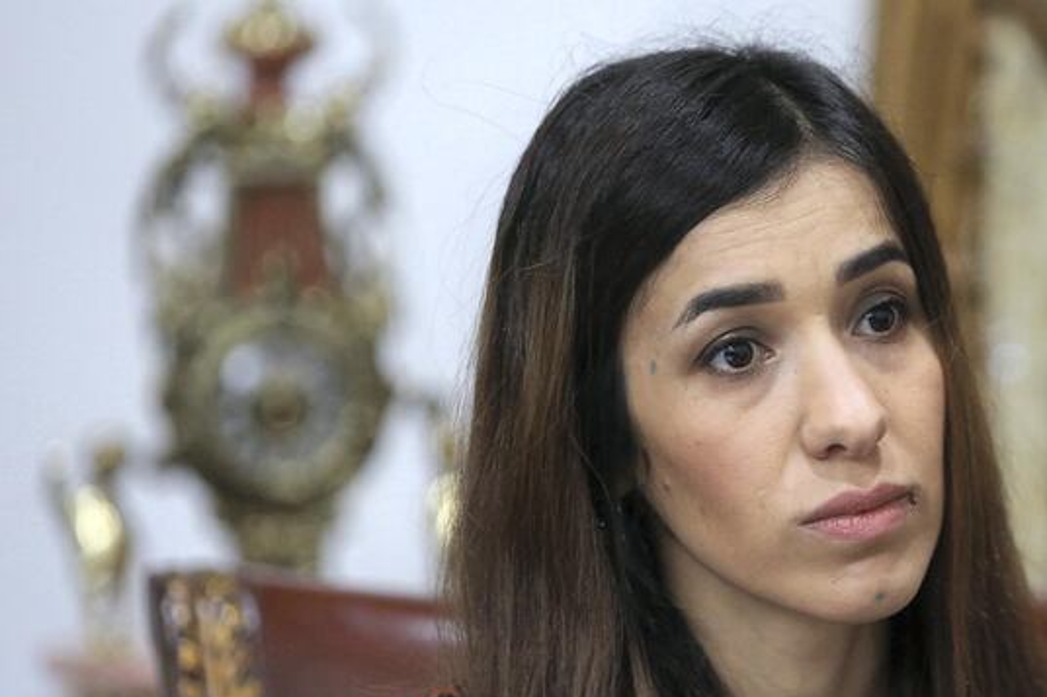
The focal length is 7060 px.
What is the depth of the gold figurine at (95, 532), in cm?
363.4
